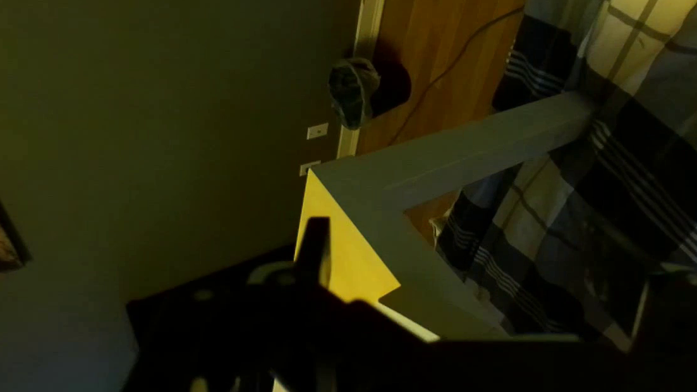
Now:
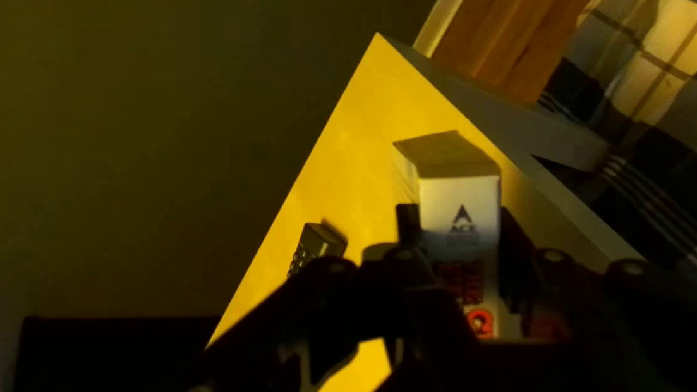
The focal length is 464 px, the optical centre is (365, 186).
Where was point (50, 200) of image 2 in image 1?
[95, 213]
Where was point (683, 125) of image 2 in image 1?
[661, 101]
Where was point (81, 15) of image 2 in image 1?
[32, 45]
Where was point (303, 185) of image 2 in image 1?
hidden
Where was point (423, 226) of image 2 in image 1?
moved
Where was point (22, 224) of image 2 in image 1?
[84, 239]
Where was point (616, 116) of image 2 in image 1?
[594, 77]
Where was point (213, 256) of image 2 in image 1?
[257, 204]
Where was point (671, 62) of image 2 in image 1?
[642, 20]
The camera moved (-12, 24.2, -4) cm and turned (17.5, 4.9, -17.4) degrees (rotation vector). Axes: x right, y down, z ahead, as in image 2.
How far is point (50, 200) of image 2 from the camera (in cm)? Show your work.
Same point in image 1: (95, 213)
Lens distortion: small
Corrected for the turn = (95, 213) rotated by (-17.5, -4.9, 17.4) degrees = (9, 266)
Disparity in y = 266 − 200 = 66 px
Pixels from centre = 266 − 186 = 80 px
Depth = (focal length × move down − pixels from centre × move ahead) ÷ disparity = (464 × 24.2 − 80 × (-4)) ÷ 66 = (11228.8 − (-320)) ÷ 66 = 11548.8 ÷ 66 = 175.0 cm
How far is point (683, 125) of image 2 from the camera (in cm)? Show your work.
Same point in image 1: (661, 101)
Lens distortion: small
Corrected for the turn = (661, 101) rotated by (-17.5, -4.9, 17.4) degrees = (603, 327)
Disparity in y = 327 − 125 = 202 px
Pixels from centre = 327 − 186 = 141 px
Depth = (focal length × move down − pixels from centre × move ahead) ÷ disparity = (464 × 24.2 − 141 × (-4)) ÷ 202 = (11228.8 − (-564)) ÷ 202 = 11792.8 ÷ 202 = 58.4 cm
